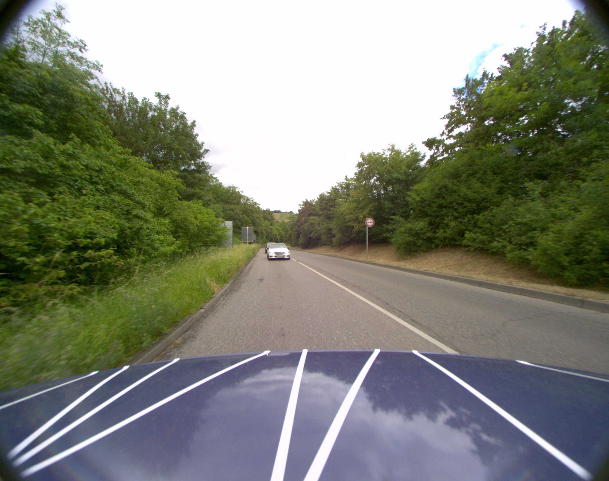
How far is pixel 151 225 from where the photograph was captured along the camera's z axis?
5849 mm

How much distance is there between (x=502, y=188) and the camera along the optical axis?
8813 mm

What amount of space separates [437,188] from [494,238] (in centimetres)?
352

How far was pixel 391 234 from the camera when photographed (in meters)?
16.0

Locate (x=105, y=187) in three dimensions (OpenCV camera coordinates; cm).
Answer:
(-482, -132, 515)

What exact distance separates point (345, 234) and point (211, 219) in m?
11.5

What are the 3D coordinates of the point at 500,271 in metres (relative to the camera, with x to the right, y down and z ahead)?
(6.87, 1.02, 7.54)

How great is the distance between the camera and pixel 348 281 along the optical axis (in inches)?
329

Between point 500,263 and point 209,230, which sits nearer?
point 500,263

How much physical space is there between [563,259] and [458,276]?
106 inches

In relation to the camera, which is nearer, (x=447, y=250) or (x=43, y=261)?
(x=43, y=261)

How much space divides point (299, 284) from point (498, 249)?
6.92 meters

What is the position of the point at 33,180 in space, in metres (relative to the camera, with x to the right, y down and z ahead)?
(-4.59, -1.06, 3.61)

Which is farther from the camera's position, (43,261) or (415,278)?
(415,278)

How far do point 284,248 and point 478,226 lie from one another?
1478cm

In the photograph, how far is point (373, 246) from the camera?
1886 cm

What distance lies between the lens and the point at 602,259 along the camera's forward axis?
15.9 feet

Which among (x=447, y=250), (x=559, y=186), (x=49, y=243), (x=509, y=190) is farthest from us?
(x=447, y=250)

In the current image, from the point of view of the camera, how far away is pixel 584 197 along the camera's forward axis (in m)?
5.73

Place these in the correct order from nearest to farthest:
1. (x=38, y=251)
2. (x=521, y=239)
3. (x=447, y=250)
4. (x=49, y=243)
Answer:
(x=49, y=243) < (x=38, y=251) < (x=521, y=239) < (x=447, y=250)

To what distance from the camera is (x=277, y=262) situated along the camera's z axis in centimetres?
1712

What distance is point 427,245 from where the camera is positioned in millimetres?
11663

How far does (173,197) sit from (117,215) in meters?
5.11
